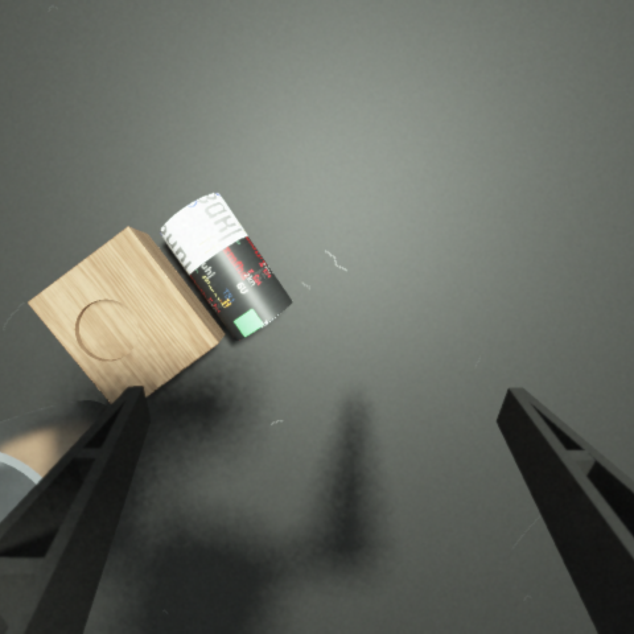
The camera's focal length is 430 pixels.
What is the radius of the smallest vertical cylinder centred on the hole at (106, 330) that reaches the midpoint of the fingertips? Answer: 3 in
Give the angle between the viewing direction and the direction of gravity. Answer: 8°
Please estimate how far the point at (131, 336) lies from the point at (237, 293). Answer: 2 in
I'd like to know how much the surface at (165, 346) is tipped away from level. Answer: 0°
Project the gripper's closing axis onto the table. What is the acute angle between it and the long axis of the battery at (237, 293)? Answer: 55°
